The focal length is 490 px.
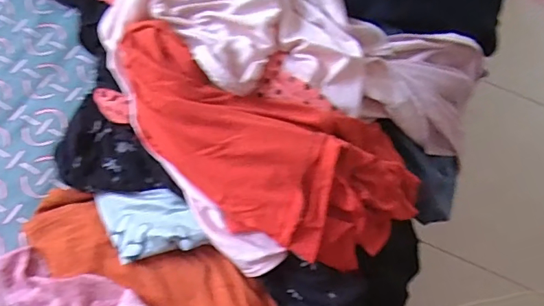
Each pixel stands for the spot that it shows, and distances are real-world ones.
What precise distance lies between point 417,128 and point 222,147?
0.273 meters

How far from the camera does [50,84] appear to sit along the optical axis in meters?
0.714

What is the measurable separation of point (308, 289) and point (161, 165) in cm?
22.8

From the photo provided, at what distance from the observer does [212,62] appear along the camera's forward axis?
1.817 ft

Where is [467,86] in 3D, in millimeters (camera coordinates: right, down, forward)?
(279, -95, 705)

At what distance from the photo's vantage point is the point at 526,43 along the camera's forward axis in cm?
177.4

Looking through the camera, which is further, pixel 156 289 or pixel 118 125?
pixel 118 125

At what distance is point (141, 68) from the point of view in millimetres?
570

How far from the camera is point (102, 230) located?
24.01 inches

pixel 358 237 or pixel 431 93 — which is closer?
pixel 358 237

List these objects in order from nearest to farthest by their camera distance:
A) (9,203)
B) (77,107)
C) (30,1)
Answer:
1. (9,203)
2. (77,107)
3. (30,1)

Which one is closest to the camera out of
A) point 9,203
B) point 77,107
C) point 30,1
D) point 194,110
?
point 194,110

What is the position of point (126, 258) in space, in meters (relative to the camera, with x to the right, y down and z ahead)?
(-0.171, 0.124, 0.581)

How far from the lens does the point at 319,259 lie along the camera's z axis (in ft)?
1.855

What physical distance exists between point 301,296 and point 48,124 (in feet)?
1.368

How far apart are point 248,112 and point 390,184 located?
19.3 centimetres

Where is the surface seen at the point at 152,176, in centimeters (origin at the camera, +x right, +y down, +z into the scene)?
(-14.7, 2.9, 60.7)

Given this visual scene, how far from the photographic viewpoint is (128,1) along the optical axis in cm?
62.1

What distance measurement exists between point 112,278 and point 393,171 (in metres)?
0.360

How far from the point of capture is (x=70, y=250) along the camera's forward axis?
23.45 inches

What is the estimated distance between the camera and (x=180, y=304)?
57.8cm

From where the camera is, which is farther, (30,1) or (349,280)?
(30,1)

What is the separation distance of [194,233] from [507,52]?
5.435 feet
